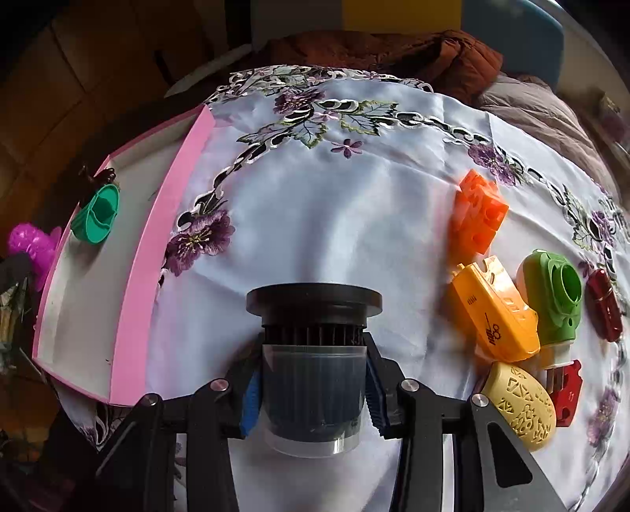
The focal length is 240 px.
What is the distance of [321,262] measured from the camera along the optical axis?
0.141m

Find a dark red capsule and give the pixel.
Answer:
(604,311)

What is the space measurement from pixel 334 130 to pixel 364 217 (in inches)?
4.13

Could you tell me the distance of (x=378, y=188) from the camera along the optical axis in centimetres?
16.2

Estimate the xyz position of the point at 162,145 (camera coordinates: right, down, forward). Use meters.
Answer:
(-0.195, -0.168, 0.234)

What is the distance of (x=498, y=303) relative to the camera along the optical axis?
3.86 inches

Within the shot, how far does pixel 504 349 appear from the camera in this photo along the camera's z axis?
9.6 centimetres

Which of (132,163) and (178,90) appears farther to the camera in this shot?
(178,90)

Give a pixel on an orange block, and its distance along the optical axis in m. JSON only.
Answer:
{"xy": [478, 213], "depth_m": 0.118}

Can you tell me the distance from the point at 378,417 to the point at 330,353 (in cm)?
2.9

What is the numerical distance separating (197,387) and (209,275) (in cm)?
6.9

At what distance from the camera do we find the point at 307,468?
0.094 meters

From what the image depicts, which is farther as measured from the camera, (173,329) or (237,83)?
(237,83)

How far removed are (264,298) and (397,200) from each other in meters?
0.121

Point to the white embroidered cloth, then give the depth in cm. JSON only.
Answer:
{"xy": [335, 204], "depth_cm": 15.8}

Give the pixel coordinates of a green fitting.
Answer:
(555,295)

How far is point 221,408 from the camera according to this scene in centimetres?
6.7

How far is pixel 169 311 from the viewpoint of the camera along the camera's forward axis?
136 millimetres

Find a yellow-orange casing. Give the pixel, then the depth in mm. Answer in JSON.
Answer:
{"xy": [496, 311], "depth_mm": 97}

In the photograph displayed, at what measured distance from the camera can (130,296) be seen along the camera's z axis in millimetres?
112

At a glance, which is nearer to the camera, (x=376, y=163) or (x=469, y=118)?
(x=376, y=163)

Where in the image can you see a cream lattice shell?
[520,405]

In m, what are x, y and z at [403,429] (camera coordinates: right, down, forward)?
(0.029, 0.049, 0.062)
